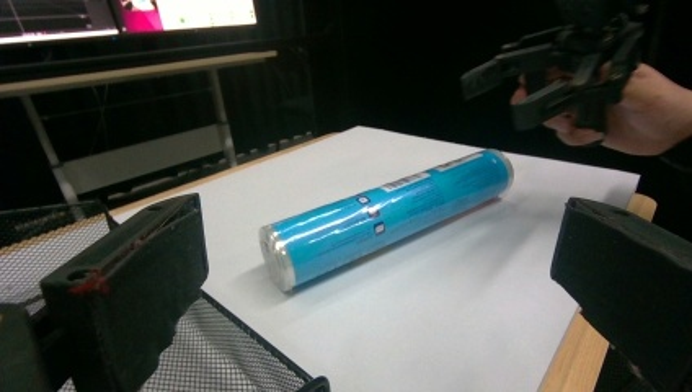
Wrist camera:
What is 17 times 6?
102
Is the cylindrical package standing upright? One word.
No
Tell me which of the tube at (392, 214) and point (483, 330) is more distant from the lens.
tube at (392, 214)
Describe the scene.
A shiny blue cylindrical package lies on a white surface with wooden edges, between two dark gripper jaws. A black mesh item sits at the lower left, and a hand with another dark gripper-like device is at the upper right. The background is dark, with a lit screen at the top left.
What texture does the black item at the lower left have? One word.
Mesh
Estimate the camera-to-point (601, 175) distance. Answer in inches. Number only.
19.3
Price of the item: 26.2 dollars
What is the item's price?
26.2 dollars
